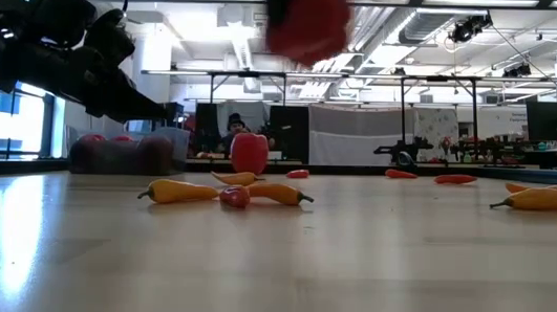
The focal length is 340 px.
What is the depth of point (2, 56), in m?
0.41
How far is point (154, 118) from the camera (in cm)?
44.3
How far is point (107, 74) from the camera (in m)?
0.41
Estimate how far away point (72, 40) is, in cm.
45.5
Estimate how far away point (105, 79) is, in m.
0.41
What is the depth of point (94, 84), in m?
0.40
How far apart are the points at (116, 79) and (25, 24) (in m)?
0.15
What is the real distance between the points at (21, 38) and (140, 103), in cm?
16.8
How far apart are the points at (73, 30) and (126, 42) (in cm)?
7.0
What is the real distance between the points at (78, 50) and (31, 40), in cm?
13.1
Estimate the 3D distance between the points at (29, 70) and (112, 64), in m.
0.09
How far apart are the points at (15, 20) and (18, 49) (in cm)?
3.4
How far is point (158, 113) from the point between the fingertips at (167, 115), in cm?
1.1
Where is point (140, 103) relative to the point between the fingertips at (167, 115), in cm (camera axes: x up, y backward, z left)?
1.6, 1.4, 3.0
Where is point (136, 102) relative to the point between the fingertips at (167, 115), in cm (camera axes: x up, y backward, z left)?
1.7, 1.4, 3.4
